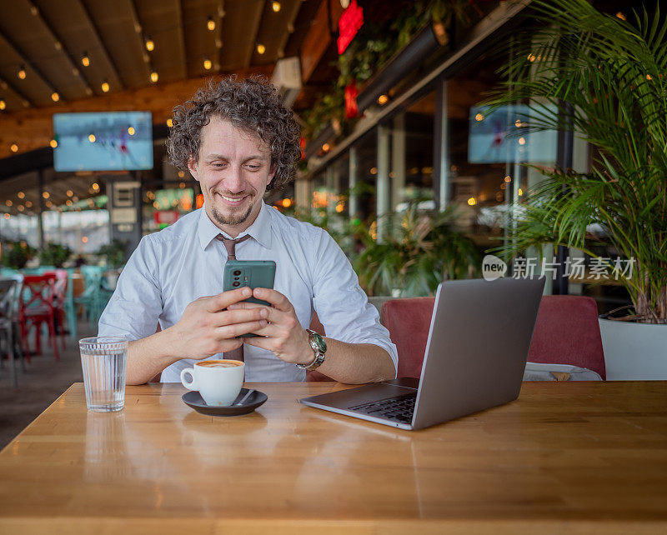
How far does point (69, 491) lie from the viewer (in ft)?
2.26

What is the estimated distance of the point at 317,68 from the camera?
293 inches

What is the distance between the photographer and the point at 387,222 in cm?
434

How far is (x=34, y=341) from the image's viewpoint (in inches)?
268

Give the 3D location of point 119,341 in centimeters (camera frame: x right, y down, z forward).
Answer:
(-43, 15, 109)

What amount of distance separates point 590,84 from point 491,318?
1759 mm

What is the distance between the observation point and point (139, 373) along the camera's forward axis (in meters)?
1.26

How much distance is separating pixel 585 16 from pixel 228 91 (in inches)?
53.8

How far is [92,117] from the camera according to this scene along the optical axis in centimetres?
1024

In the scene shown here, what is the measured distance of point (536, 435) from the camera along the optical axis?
0.92 m

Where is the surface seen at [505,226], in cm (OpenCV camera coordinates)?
(103, -25, 325)

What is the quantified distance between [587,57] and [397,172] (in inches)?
175

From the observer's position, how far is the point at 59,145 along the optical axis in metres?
10.3

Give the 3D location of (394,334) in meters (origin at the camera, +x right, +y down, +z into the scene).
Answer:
(0.22, 0.24, 1.96)

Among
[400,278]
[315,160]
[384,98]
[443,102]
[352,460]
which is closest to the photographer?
[352,460]

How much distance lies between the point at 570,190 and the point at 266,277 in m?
1.73

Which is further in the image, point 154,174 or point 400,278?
point 154,174

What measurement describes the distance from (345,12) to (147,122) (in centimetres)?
660

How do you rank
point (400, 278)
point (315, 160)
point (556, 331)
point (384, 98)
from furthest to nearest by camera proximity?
point (315, 160) > point (384, 98) > point (400, 278) > point (556, 331)

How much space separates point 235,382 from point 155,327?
0.68 m

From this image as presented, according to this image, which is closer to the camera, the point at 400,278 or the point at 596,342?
the point at 596,342

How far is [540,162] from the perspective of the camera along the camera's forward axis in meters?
3.32

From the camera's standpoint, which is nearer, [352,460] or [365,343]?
[352,460]
